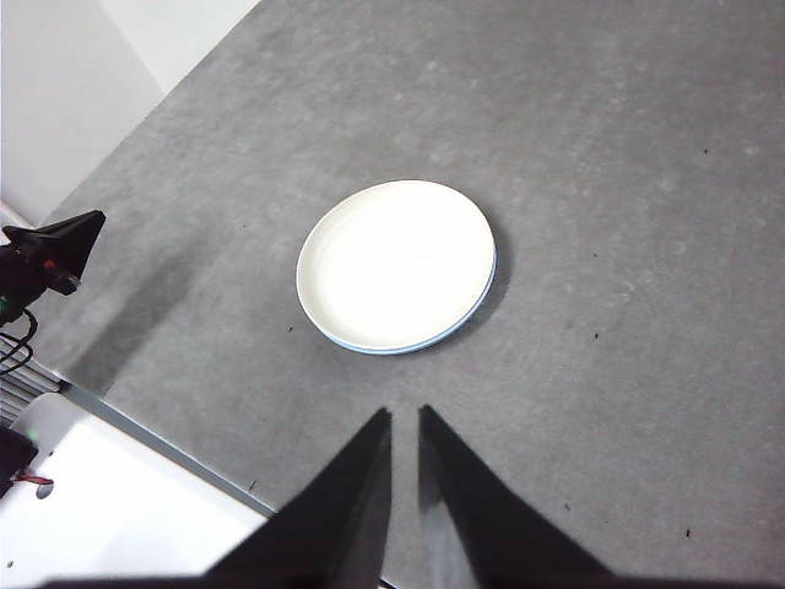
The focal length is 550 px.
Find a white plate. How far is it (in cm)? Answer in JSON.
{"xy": [396, 264], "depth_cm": 56.9}
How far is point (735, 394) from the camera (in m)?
0.428
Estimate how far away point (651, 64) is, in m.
0.643
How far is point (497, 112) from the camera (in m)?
0.671
